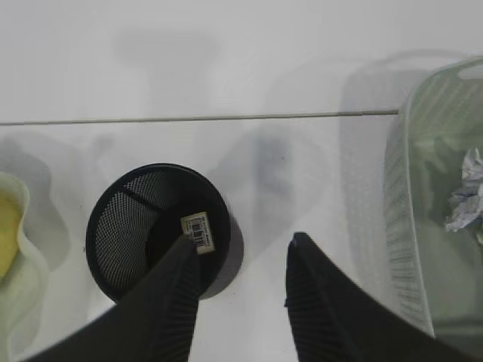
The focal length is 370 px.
**Question:** L/R offset to the eraser at x=198, y=230 from the tips? No need to be exact.
**Answer:** 31 mm left.

**Question:** how far in front of the tool tip is the eraser at x=198, y=230, along the approach
No need to be exact.
**Answer:** 149 mm.

